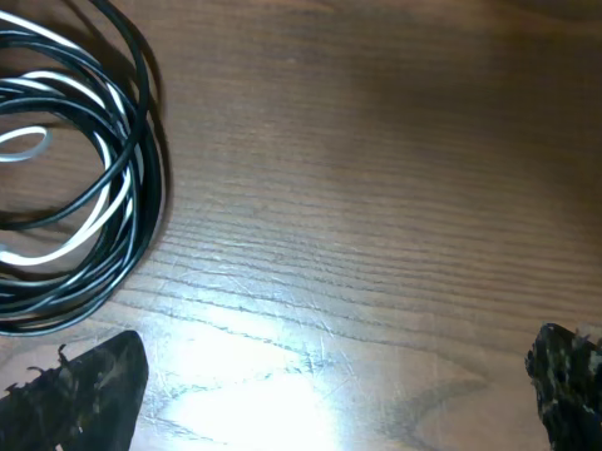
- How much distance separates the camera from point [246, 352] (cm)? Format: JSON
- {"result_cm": 22.4}
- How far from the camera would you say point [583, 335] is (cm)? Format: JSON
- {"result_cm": 20.9}
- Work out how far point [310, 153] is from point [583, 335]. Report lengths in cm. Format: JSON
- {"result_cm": 17.7}
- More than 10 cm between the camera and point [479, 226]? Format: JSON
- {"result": true}
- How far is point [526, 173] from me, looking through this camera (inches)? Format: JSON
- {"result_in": 8.0}
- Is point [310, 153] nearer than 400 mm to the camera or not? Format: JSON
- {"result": true}
